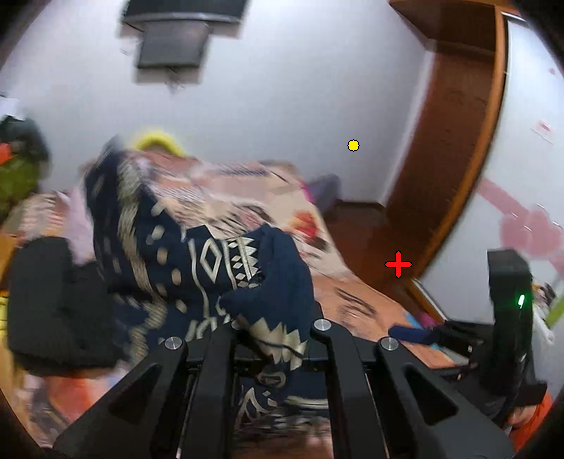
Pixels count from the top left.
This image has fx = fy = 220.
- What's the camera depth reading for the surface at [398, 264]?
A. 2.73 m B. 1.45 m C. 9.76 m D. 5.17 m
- B
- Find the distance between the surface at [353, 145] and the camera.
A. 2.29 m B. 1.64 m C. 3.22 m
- B
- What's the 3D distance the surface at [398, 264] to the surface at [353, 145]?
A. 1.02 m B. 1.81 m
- A
